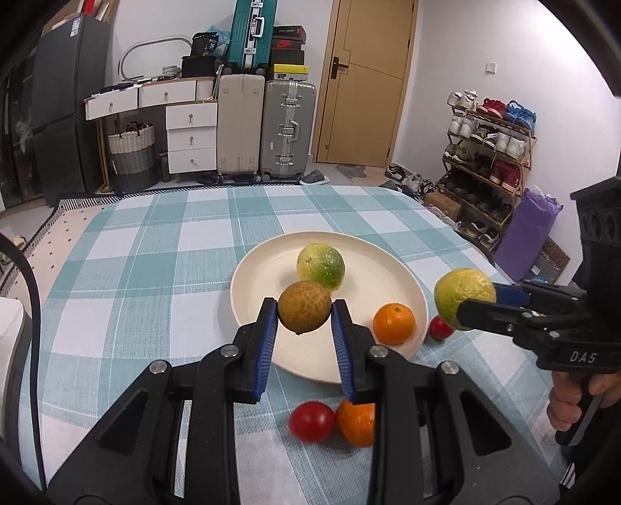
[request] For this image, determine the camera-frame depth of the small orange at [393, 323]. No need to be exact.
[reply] ~0.19 m
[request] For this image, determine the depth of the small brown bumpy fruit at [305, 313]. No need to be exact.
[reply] ~0.11 m
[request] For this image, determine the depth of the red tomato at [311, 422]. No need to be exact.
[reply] ~0.12 m
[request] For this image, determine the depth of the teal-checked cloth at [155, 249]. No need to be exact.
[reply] ~0.27 m
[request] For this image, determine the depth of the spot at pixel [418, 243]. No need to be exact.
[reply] ~0.37 m
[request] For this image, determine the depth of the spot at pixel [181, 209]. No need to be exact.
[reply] ~0.36 m
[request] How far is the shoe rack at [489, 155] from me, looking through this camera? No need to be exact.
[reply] ~1.22 m
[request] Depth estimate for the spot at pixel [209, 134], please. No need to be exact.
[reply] ~1.35 m
